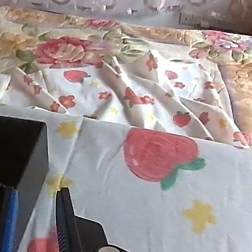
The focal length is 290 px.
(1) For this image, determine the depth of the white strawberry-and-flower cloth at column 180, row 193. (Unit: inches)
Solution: about 10.0 in
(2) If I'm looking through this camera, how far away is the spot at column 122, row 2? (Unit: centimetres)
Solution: about 188.0 cm
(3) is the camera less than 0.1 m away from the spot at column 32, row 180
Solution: nope
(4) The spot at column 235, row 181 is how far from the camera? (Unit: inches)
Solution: about 10.6 in
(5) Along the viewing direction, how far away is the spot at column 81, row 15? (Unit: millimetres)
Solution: about 1945 mm
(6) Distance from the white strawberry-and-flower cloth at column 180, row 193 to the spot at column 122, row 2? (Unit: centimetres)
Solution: about 185.4 cm
